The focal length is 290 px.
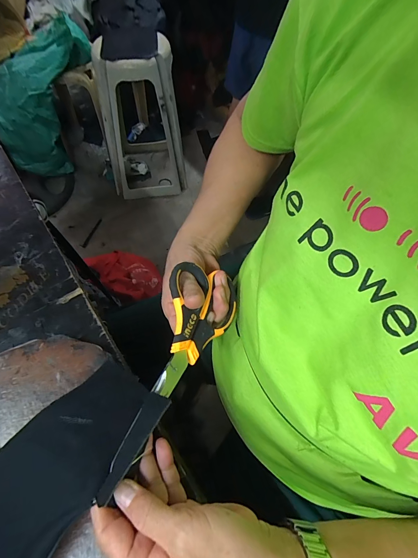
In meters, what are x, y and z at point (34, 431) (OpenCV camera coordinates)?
(-0.129, 0.113, 0.203)

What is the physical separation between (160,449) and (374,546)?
0.539 ft

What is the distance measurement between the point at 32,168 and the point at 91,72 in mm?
507

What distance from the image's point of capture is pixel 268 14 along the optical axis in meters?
0.84

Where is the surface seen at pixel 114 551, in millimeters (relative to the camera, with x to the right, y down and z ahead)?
(-60, 173, 174)

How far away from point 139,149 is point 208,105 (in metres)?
0.41

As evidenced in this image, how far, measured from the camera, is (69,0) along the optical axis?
1.46 meters

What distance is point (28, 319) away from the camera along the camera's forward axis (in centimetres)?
31.3

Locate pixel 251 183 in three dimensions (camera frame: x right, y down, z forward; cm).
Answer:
(5.1, -11.9, 37.2)

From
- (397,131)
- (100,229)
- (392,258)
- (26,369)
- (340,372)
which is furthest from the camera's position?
(100,229)

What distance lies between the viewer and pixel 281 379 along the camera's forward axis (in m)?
0.25

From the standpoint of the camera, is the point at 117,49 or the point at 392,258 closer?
the point at 392,258

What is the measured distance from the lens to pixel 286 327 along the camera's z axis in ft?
0.82

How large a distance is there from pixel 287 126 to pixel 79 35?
4.132ft

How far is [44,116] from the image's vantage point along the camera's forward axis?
122.1 centimetres

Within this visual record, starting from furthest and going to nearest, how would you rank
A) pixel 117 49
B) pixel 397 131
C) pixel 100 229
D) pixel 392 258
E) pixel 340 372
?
pixel 100 229 > pixel 117 49 > pixel 340 372 > pixel 392 258 > pixel 397 131

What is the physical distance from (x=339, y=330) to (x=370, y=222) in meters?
0.08

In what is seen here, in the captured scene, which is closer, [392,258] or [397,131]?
[397,131]

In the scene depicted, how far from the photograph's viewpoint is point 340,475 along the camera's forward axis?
0.28 metres

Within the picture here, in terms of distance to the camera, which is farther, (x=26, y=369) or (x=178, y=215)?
(x=178, y=215)

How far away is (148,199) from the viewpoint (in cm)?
139.8

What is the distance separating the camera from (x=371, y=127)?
7.06 inches

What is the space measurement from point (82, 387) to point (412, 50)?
0.30 m
